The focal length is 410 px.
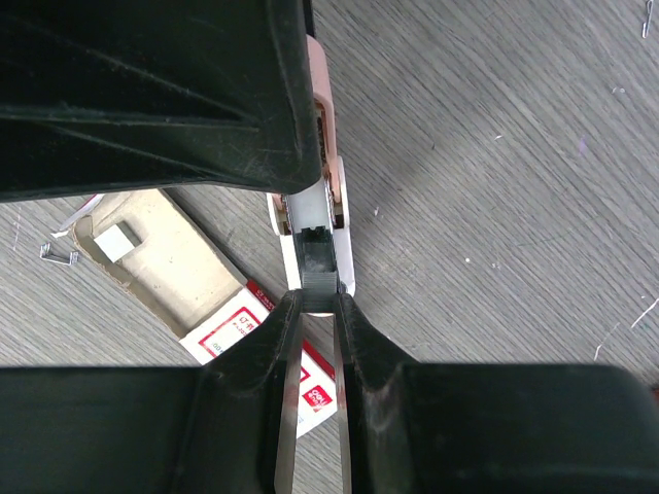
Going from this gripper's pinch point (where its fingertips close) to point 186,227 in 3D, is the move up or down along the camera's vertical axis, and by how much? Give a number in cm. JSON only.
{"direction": "up", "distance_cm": 2.7}

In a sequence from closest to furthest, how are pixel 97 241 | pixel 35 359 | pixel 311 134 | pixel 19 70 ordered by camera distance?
pixel 19 70, pixel 311 134, pixel 97 241, pixel 35 359

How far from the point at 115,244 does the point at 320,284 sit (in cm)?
8.6

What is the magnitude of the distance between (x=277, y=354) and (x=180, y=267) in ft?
0.33

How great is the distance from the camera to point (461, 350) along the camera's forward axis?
0.18 meters

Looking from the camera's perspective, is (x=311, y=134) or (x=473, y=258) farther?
(x=473, y=258)

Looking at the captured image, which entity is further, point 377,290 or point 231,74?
point 377,290

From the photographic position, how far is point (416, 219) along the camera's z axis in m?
0.17

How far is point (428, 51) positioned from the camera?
15.1 centimetres

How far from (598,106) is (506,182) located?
44 mm

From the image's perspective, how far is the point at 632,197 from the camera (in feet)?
0.54

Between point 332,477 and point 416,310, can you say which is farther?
point 332,477

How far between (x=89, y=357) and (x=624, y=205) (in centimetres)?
24.4

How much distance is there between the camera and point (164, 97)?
0.06 meters

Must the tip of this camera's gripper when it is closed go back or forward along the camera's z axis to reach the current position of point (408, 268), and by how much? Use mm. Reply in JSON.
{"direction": "forward", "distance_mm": 24}

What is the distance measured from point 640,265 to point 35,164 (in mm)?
214

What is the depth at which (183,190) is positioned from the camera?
164 millimetres

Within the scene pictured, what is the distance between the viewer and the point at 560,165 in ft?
0.53

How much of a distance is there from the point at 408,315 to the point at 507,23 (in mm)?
121

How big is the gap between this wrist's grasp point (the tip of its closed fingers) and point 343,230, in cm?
2.7

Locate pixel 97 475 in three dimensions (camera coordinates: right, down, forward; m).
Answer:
(-0.016, 0.016, 0.029)

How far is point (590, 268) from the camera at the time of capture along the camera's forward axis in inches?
6.82

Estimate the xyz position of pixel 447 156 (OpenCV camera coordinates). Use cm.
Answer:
(4.9, -3.8, 16.1)

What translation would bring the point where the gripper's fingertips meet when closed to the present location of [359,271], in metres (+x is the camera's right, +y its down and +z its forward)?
(0.018, -0.009, 0.024)

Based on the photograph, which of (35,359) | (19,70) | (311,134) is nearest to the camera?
(19,70)

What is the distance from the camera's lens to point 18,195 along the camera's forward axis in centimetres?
6.4

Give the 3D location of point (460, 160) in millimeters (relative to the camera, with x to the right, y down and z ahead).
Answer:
(55, -37, 161)
